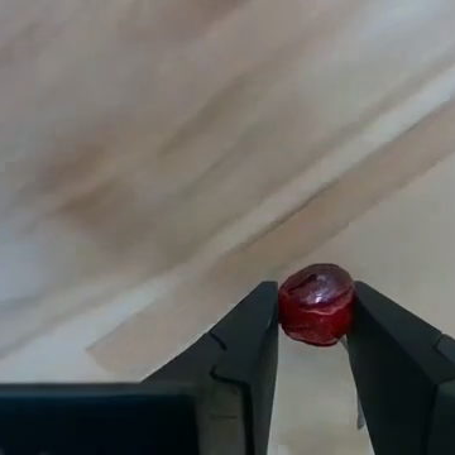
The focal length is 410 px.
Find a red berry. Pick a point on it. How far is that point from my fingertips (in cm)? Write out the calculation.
Where the fingertips would meet: at (319, 303), depth ≈ 11.0 cm
Red berry: at (315, 305), depth ≈ 9.5 cm
Ahead = object depth − fingertip depth = 9.5 − 11.0 = -1.5 cm
Right of the fingertips ≈ -0.2 cm
Down from the fingertips ≈ -0.2 cm
Straight-line distance = √(ahead² + right² + down²) = √((-1.5)² + (-0.2)² + (-0.2)²) = 1.5 cm
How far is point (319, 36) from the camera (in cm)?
9.4
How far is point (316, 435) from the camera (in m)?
0.143
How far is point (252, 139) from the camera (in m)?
0.102
